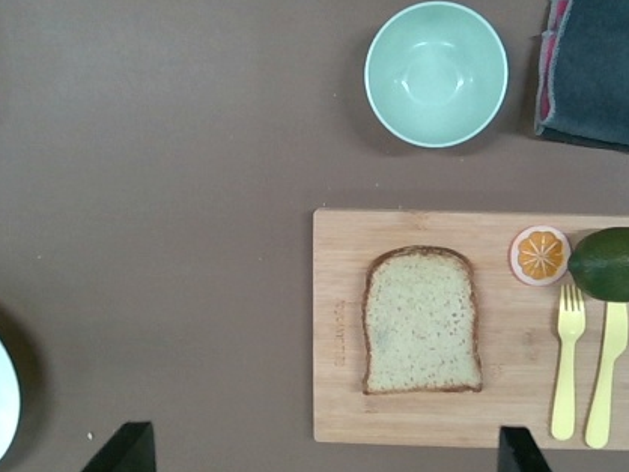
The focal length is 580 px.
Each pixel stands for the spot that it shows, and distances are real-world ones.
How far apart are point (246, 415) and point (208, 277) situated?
0.151 metres

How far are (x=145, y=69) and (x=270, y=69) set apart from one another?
0.392 ft

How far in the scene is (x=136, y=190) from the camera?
588mm

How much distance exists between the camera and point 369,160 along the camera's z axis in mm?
553

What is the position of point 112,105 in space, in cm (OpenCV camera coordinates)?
(-19.3, -12.5, 57.6)

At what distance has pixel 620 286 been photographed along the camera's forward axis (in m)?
0.471

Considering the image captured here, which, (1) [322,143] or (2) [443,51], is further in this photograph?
(1) [322,143]

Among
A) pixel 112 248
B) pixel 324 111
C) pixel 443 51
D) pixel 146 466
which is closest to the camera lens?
pixel 146 466

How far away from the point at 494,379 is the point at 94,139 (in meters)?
0.457

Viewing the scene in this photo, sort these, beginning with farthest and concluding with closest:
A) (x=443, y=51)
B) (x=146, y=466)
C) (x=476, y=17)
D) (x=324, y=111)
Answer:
(x=324, y=111)
(x=443, y=51)
(x=476, y=17)
(x=146, y=466)

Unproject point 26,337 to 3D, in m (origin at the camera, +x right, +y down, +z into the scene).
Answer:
(-0.297, 0.105, 0.633)

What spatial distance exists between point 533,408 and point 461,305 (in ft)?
0.448

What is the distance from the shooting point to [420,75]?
1.695ft

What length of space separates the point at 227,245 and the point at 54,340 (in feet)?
0.696

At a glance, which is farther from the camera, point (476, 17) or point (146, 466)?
point (476, 17)

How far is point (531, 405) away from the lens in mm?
561

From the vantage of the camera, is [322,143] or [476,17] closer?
[476,17]

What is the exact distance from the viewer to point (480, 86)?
0.498 metres

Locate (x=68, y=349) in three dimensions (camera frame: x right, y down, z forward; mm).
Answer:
(-253, 118, 630)

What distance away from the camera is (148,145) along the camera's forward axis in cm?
57.9

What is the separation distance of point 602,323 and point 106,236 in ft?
1.621

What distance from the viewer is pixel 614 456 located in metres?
0.571

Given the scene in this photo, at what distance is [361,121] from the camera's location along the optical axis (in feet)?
1.796
